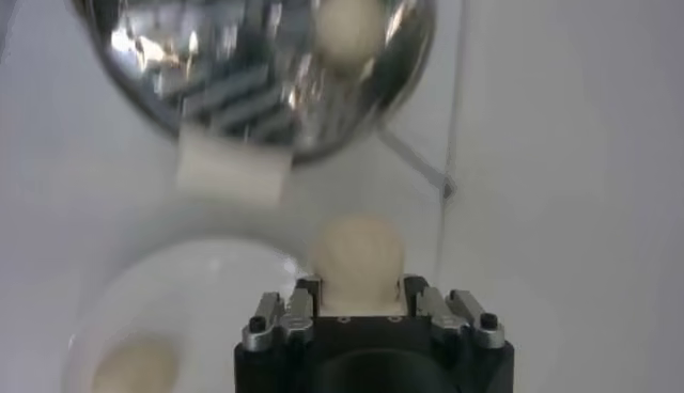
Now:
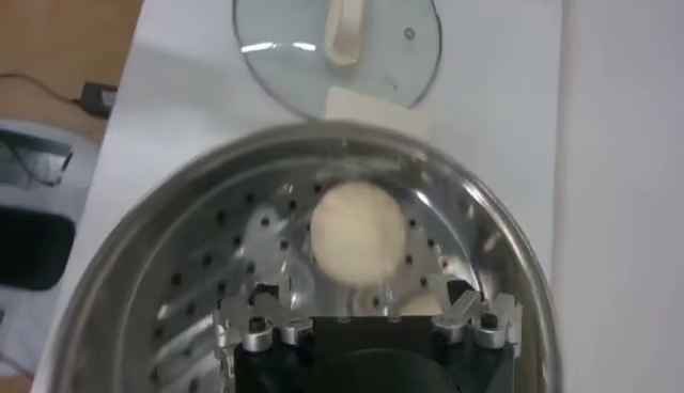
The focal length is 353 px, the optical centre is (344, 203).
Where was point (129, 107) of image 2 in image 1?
out of view
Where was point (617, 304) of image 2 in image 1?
[503, 114]
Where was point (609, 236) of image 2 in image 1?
[500, 59]
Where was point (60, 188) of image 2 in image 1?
out of view
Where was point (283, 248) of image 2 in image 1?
out of view
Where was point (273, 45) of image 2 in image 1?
out of view
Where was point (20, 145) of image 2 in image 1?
out of view
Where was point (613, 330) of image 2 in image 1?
[500, 133]
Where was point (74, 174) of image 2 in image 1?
out of view
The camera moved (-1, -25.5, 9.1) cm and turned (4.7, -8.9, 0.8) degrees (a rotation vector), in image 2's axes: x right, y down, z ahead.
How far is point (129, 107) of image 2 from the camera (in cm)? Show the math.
Match in image 1: out of view, so can't triangulate
Depth ≈ 40.3 cm
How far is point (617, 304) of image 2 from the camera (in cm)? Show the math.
Match in image 1: (503, 114)
Lens distortion: small
Without the rotation = (503, 114) rotated by (-4.7, 8.9, -0.8) degrees = (570, 135)
Shift in y = 135 - 304 = -169 px
Pixels from centre = 135 - 203 = -68 px
Depth = (focal length × move down - pixels from centre × move ahead) / shift = (353 × (-25.5) - (-68) × 9.1) / (-169) = (-9001.5 - (-618.8)) / (-169) = -8382.7 / (-169) = 49.6 cm
